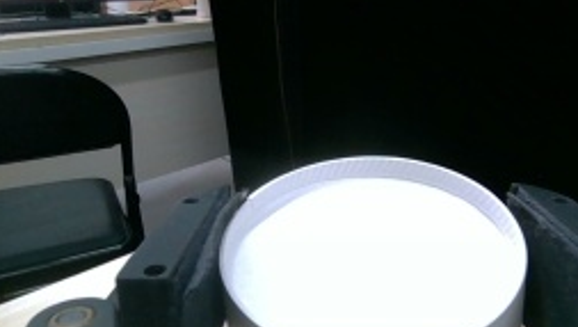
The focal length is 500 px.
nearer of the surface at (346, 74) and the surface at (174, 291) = surface at (174, 291)
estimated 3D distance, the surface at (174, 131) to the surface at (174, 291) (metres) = 1.64
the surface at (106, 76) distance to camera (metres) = 1.49
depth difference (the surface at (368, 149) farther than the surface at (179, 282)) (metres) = 1.30
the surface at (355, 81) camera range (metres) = 1.35
